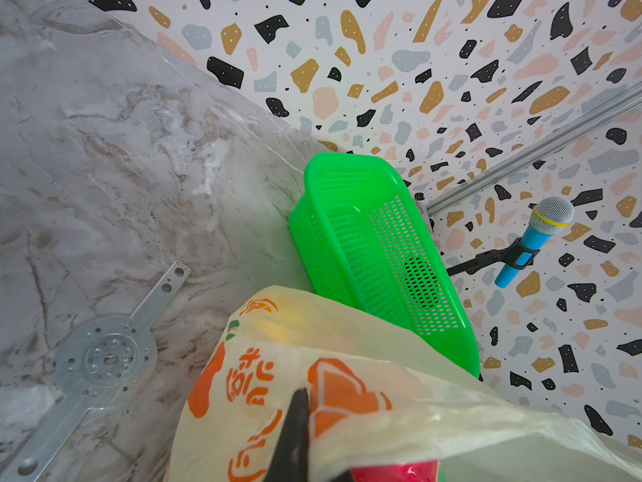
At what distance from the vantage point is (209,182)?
0.35 metres

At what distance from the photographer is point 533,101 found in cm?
57.7

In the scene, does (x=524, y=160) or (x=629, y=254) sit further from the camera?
(x=524, y=160)

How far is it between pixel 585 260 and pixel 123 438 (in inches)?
33.24

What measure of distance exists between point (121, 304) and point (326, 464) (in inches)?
9.92

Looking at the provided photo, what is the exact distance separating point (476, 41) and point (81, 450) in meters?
0.68

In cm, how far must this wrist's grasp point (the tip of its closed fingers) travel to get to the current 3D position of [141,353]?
20.8

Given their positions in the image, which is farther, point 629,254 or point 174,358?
point 629,254

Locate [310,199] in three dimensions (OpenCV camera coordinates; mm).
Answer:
(-13, -44, 320)

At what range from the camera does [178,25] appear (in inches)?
15.03

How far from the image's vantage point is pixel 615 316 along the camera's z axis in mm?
558

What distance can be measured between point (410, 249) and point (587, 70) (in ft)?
1.50

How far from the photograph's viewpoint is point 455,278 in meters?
0.78

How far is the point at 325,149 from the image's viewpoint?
1.880 feet

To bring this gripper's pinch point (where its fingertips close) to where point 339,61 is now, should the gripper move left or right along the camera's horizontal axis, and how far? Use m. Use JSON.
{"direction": "right", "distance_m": 0.033}

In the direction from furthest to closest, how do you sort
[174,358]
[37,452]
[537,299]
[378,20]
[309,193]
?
[537,299] → [378,20] → [309,193] → [174,358] → [37,452]

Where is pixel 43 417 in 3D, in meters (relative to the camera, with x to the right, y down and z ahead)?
(-0.197, 0.117, 0.179)

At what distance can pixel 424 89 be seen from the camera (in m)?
0.52

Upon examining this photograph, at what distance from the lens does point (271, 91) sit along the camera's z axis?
483mm

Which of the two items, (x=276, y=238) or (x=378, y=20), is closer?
(x=276, y=238)

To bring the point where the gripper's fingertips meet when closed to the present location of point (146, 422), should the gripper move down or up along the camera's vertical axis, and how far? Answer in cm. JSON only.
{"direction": "down", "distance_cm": 8.7}

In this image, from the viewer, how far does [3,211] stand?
207mm

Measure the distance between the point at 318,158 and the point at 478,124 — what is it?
1.498ft

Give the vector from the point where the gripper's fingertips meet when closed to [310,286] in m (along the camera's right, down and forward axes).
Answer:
(-0.012, 0.008, 0.302)

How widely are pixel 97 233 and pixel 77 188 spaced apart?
0.04 m

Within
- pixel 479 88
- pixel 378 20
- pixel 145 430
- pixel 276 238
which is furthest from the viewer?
pixel 479 88

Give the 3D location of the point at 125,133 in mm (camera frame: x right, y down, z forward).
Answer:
(-216, -110, 297)
